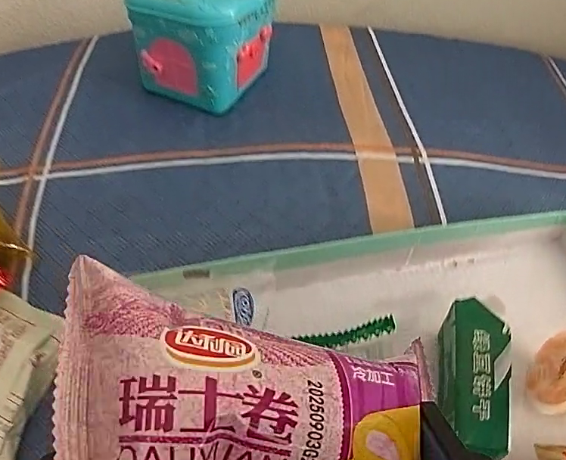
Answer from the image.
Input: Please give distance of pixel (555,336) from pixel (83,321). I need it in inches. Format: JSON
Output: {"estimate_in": 8.8}
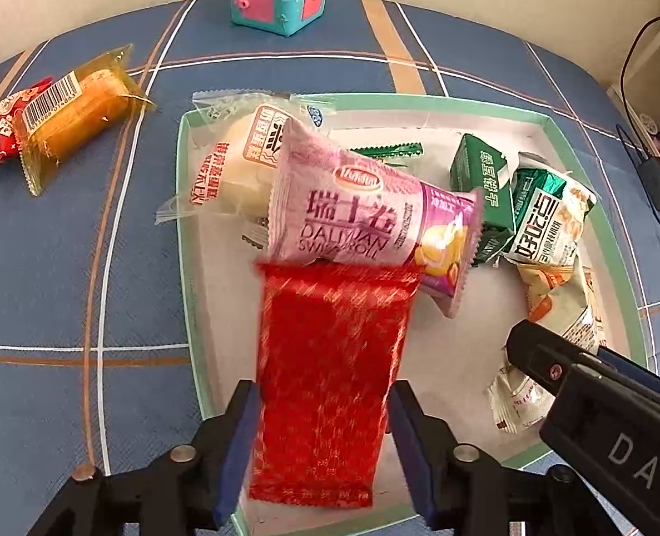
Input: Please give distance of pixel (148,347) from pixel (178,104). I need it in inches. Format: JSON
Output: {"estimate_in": 6.7}
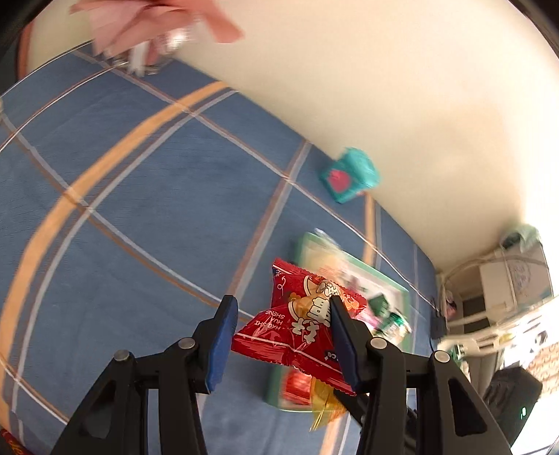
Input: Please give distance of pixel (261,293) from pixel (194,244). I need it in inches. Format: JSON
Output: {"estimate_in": 3.9}
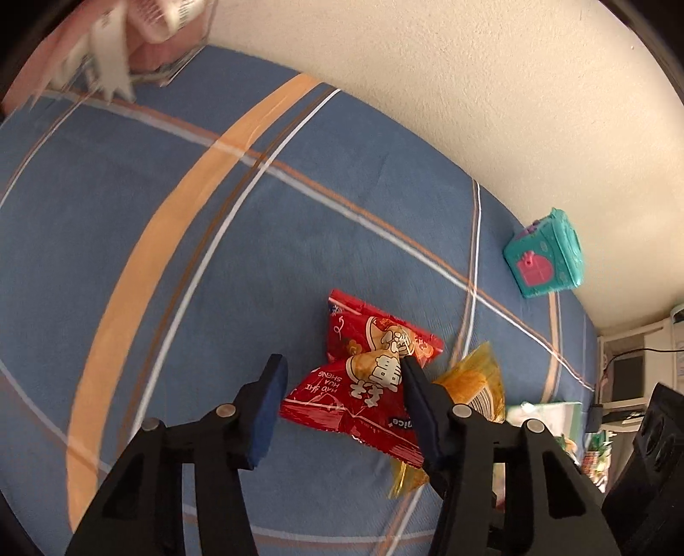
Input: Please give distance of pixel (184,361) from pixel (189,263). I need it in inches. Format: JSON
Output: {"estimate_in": 2.1}
